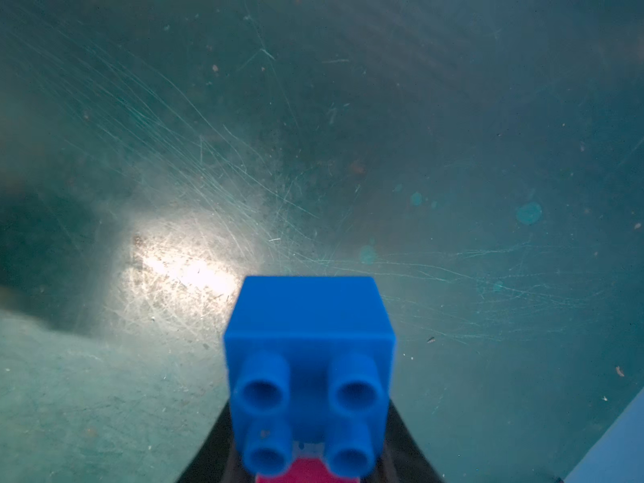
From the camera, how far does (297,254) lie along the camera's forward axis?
0.173m

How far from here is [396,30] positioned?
14.6cm

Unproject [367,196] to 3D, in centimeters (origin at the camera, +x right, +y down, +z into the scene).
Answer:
(2.8, -2.6, 17.1)

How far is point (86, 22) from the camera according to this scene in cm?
11.4

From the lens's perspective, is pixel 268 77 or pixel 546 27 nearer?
pixel 268 77

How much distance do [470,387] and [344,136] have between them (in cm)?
22.7

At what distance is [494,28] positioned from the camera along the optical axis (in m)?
0.157

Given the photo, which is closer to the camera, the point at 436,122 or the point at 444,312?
the point at 436,122

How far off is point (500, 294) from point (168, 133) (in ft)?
0.821

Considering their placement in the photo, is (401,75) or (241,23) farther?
(401,75)

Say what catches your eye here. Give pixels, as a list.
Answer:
- dark blue brick (308, 356)

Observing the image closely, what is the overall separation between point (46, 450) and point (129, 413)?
0.208 ft

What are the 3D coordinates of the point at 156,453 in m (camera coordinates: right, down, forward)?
(-0.125, 0.149, 0.198)

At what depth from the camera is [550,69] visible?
0.566ft

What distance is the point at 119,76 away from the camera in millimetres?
123

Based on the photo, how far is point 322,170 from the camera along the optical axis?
16.0cm

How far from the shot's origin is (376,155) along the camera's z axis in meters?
0.165
